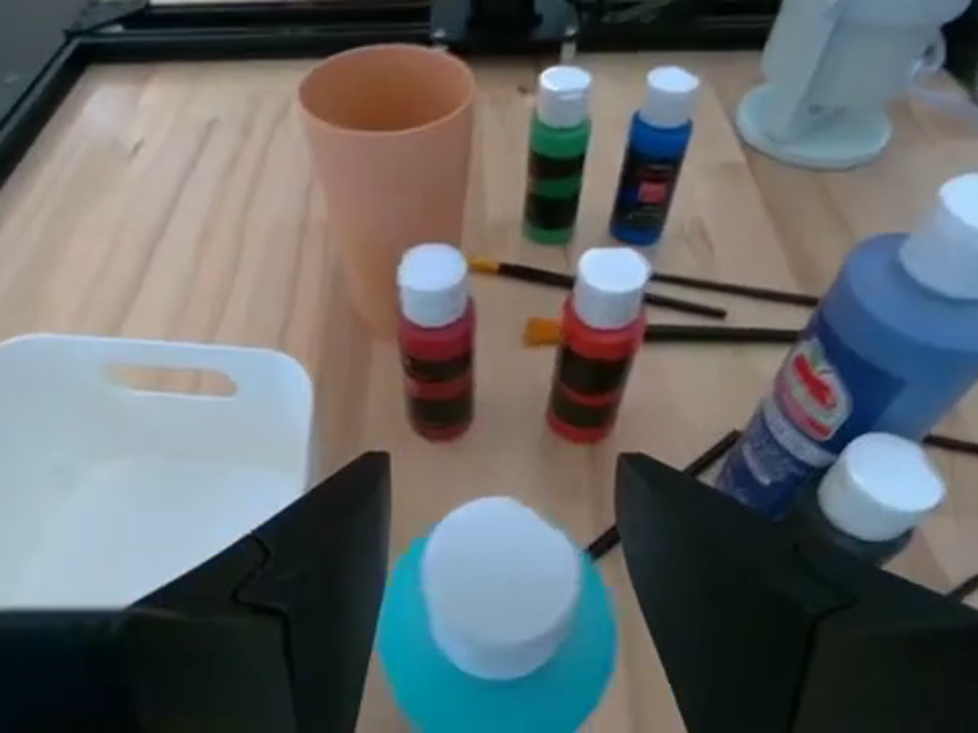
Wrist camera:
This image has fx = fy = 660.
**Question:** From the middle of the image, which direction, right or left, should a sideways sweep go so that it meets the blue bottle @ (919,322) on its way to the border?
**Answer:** right

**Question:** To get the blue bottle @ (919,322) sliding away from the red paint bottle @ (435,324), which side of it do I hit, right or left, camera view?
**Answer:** left

